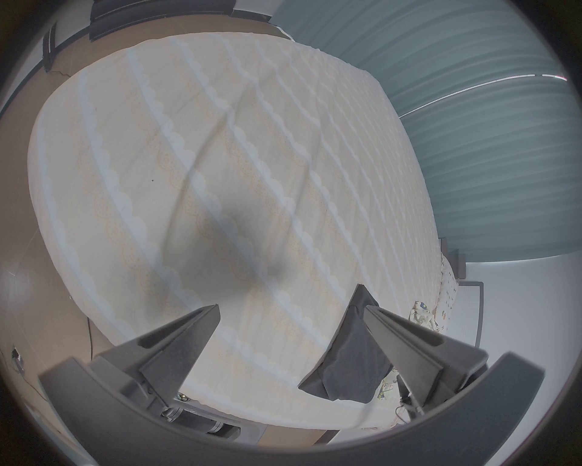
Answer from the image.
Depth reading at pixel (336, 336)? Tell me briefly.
It's roughly 23.3 cm from the lens.
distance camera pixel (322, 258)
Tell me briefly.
Around 22.6 cm.
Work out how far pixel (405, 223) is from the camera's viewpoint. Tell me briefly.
Pixel (405, 223) sits about 46.3 cm away.
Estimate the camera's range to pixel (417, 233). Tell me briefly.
It's 56.1 cm away.
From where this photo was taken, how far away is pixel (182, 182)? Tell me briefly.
Estimated at 13.2 cm.
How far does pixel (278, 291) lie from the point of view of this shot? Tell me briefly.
It's 18.2 cm away.
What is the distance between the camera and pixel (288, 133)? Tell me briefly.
It's roughly 21.2 cm from the lens.
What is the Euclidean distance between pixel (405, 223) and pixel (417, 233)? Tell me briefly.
Close to 18.5 cm.
